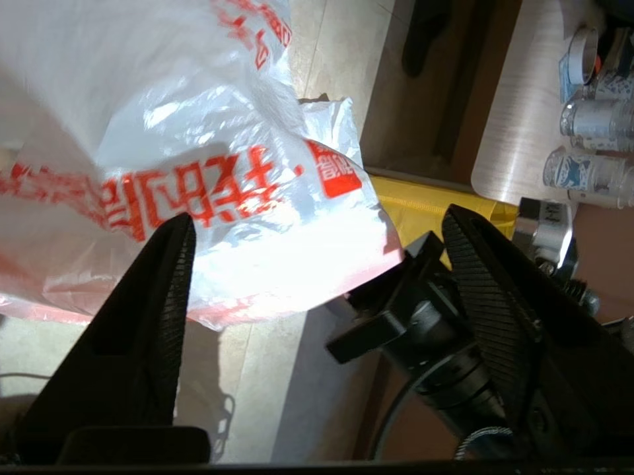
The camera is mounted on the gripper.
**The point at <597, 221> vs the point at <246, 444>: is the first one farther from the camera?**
no

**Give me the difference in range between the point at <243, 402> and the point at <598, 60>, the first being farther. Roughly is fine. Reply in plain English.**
Close to 222 millimetres.

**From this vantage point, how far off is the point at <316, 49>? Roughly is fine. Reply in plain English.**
The point at <316, 49> sits about 939 millimetres away.

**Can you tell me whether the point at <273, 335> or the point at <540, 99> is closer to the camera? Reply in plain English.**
Should be the point at <540, 99>.

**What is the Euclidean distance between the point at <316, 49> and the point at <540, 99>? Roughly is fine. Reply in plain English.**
Approximately 454 millimetres.

